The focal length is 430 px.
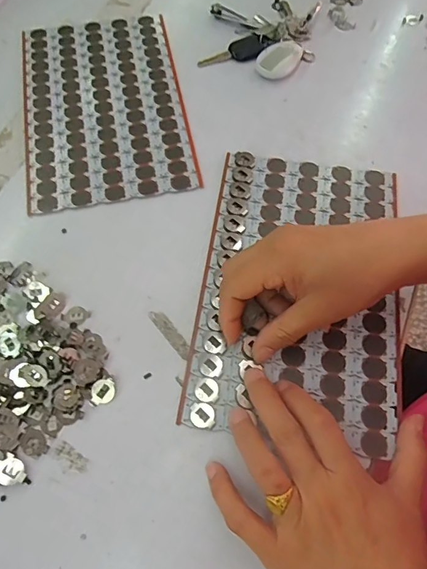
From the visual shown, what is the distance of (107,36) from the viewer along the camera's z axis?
1.572ft

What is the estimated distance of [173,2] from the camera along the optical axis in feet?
1.66

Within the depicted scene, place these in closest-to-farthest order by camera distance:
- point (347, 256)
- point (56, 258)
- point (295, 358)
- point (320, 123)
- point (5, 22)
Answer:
point (347, 256), point (295, 358), point (56, 258), point (320, 123), point (5, 22)

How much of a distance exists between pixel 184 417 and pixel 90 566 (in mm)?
106

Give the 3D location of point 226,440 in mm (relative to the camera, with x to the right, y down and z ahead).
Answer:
(9, 109, 294)

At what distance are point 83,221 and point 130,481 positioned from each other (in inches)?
8.46

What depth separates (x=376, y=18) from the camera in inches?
19.43

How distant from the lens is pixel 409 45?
47.5cm

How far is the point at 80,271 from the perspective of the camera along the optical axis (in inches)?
13.77

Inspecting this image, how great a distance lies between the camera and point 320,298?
0.27 m

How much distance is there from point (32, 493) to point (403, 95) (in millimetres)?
492

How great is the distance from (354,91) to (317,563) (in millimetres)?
424

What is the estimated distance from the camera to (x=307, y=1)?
508 millimetres

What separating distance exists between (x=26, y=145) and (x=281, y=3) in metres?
0.34

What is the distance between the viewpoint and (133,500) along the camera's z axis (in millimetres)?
278

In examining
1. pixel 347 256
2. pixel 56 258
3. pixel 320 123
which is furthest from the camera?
pixel 320 123

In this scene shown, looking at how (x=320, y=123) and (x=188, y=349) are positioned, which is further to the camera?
(x=320, y=123)

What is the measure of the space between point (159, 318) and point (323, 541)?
0.19m

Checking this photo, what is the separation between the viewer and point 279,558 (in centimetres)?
24.3

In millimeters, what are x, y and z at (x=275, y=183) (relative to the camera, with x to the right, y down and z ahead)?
(57, -92, 391)

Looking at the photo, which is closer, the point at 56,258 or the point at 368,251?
the point at 368,251

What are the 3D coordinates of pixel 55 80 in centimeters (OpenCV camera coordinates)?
(-16.5, -21.3, 44.8)

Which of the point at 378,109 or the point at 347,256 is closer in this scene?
the point at 347,256
